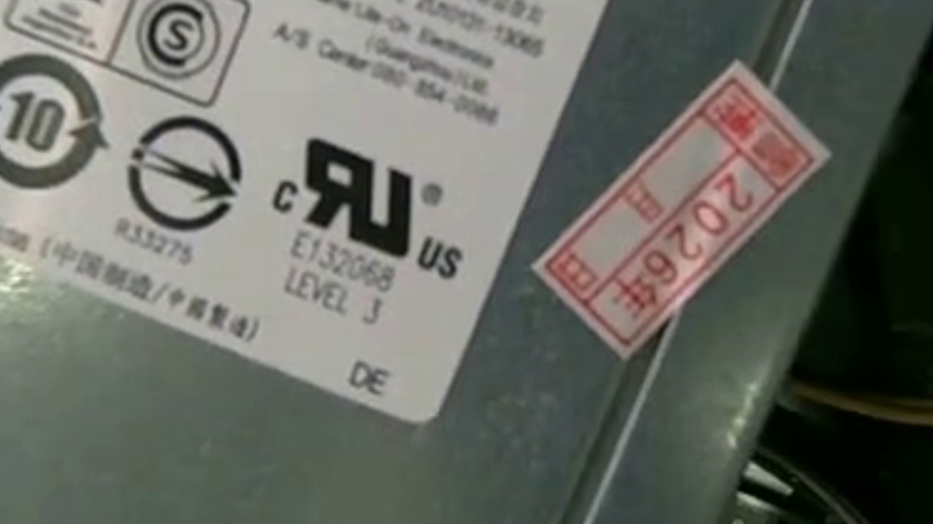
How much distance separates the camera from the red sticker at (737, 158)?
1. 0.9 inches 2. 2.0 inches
2
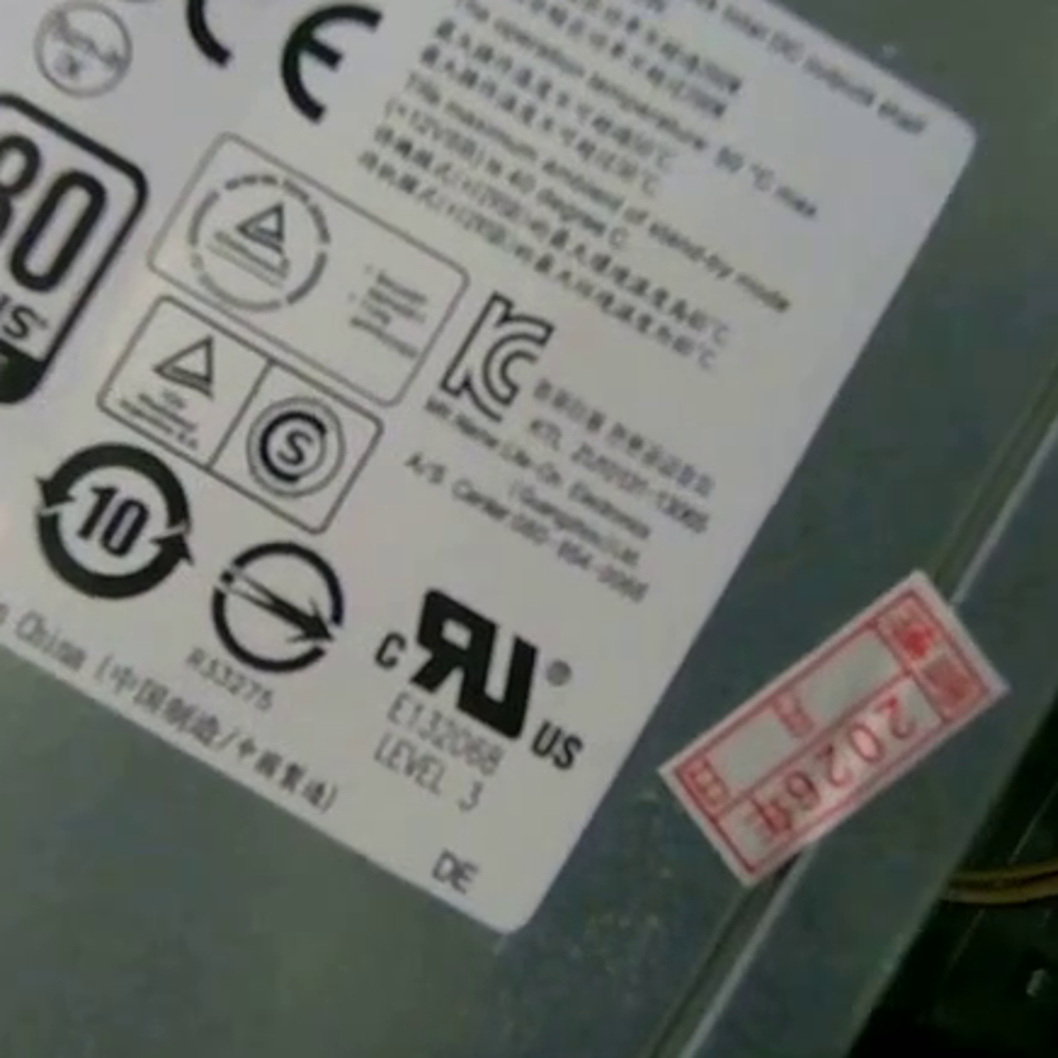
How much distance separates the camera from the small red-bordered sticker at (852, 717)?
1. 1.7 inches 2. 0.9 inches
1
